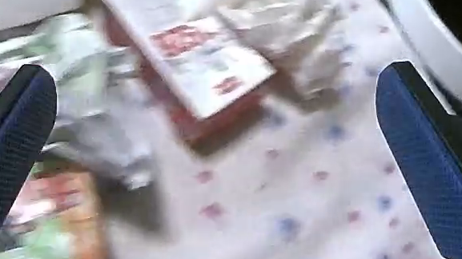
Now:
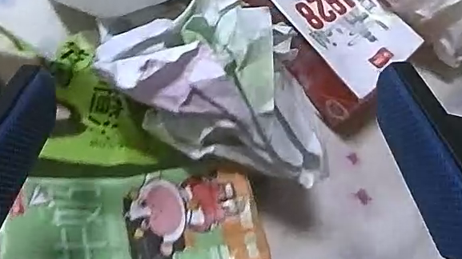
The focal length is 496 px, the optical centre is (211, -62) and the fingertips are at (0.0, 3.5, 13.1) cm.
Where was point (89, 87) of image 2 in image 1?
out of view
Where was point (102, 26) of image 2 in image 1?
out of view
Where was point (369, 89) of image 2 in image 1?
[212, 111]
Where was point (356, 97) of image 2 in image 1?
[196, 119]
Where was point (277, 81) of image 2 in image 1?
[109, 94]
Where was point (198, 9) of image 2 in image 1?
[47, 31]
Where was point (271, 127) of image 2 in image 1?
[101, 132]
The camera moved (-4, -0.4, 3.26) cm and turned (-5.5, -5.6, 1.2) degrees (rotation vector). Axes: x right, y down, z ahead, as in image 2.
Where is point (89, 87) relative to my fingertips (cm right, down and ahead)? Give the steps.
In image 1: out of view, so can't triangulate
Depth by eye ≈ 16.7 cm
Right of the camera ≈ -4.4 cm
Down from the camera ≈ 5.3 cm
Offset = (right, down, depth) − fingertips = (-4.4, 5.3, 16.7) − (0.0, 3.5, 13.1) = (-4.4, 1.8, 3.6) cm
Between the fingers? no
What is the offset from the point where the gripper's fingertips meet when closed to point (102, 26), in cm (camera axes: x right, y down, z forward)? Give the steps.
In image 1: out of view, so can't triangulate
Depth by eye ≈ 16.5 cm
Right of the camera = (x − centre x) × depth / focal length = (102 − 211) × 16.5 / 496 = -3.6 cm
Down from the camera = (y − centre y) × depth / focal length = (26 − (-62)) × 16.5 / 496 = 2.9 cm
Offset = (right, down, depth) − fingertips = (-3.6, 2.9, 16.5) − (0.0, 3.5, 13.1) = (-3.6, -0.6, 3.4) cm
Between the fingers? no
